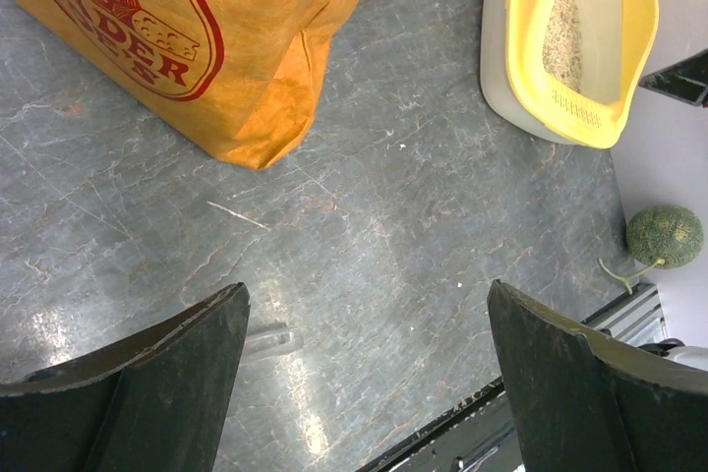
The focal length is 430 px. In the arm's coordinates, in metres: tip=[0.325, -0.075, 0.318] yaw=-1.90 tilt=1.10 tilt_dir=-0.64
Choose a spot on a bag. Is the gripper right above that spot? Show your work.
Bag: at (217, 61)
Where the gripper would land: (209, 292)
Offset right in the image: about -0.030 m
Offset up in the image: about 0.153 m
Image right, in the arm's axes = (cos(yaw), sin(yaw)) = (cos(-1.90), sin(-1.90)) = (-0.323, -0.946)
Image up, in the arm's axes = (-sin(yaw), cos(yaw)) = (0.946, -0.323)
Move = offset right * image right + offset up * image up = -0.030 * (-0.323, -0.946) + 0.153 * (0.946, -0.323) = (0.154, -0.021) m
Target = tip + move = (0.325, -0.075) + (0.154, -0.021) = (0.479, -0.096) m
Length of the move = sqrt(0.154^2 + (-0.021)^2) = 0.155 m
Lined up (within 0.02 m)? 0.155 >= 0.02, so no
